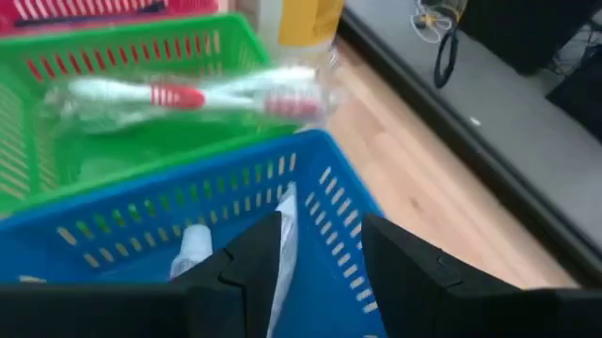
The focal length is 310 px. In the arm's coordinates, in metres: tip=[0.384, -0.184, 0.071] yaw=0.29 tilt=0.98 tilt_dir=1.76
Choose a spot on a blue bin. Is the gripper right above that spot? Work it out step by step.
Blue bin: pixel (99, 238)
Spot straight below the gripper: (296, 283)
Offset right in the picture ~ -0.097 m
Offset up in the picture ~ 0.007 m
Picture right, in the arm's axes = (cos(yaw), sin(yaw)) = (cos(0.29), sin(0.29)) = (0.958, 0.286)
Picture up, in the arm's axes = (-sin(yaw), cos(yaw)) = (-0.286, 0.958)
Move = offset right * picture right + offset up * picture up = -0.097 * (0.958, 0.286) + 0.007 * (-0.286, 0.958) = (-0.095, -0.021) m
Target = tip + move = (0.384, -0.184) + (-0.095, -0.021) = (0.289, -0.205) m
Length of the move = sqrt((-0.095)**2 + (-0.021)**2) = 0.097 m
Lined up (within 0.02 m)? 0.097 >= 0.02, so no
